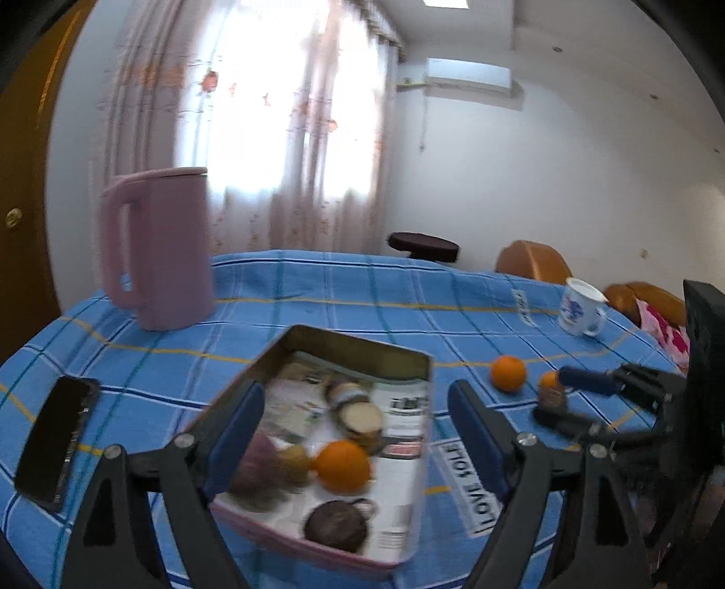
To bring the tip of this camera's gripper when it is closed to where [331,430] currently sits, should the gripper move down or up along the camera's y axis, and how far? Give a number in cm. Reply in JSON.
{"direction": "down", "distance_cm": 6.6}

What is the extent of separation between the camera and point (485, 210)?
2233 millimetres

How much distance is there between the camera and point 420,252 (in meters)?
2.095

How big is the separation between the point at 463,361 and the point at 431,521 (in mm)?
219

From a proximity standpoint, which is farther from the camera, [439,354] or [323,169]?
[323,169]

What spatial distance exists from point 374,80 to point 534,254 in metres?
1.827

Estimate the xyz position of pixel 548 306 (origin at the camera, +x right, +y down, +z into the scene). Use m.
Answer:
(0.427, -0.007, 0.503)

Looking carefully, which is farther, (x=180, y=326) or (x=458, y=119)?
(x=458, y=119)

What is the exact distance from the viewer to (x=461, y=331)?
1.317 ft

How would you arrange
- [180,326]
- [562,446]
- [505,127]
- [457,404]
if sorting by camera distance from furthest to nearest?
[505,127] > [180,326] > [562,446] > [457,404]

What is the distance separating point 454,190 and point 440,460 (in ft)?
8.458

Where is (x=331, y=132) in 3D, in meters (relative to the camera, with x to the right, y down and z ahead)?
(-0.148, -1.115, 1.488)

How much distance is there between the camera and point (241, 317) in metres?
0.370

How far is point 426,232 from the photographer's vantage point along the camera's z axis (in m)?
2.528

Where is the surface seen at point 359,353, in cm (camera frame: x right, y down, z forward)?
(0.5, 4.4, 27.8)

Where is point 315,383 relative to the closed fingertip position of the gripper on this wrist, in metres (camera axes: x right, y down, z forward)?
(-0.038, 0.039, 0.136)

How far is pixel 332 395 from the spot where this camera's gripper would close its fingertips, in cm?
9.7

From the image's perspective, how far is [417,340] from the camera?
1.202ft

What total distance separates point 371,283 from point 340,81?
1.706m

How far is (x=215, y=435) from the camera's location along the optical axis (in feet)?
0.241

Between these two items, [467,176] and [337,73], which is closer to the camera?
[337,73]

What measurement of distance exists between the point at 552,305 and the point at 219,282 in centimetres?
68.2

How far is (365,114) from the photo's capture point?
1.787 meters

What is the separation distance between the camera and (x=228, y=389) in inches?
7.19

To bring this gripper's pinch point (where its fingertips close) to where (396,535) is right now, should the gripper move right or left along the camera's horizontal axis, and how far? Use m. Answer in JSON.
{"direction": "right", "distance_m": 0.027}

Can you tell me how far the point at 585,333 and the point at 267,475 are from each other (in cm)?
60.7

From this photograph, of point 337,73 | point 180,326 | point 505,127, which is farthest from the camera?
point 505,127
